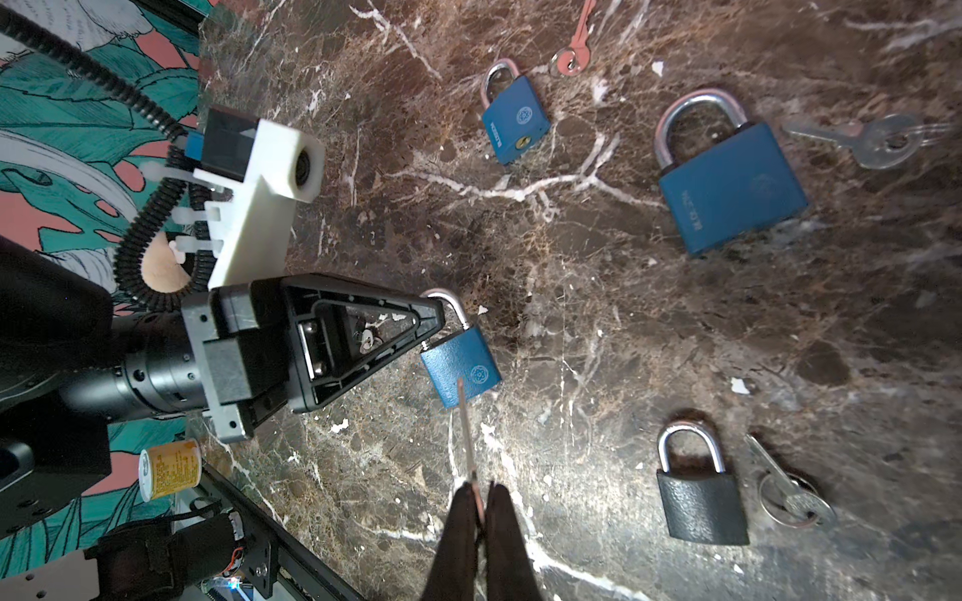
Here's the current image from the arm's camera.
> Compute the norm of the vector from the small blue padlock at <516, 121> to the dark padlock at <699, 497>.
approx 214 millimeters
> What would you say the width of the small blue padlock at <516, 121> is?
It's about 37 millimeters across.
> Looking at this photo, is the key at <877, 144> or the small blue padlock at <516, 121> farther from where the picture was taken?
Probably the small blue padlock.
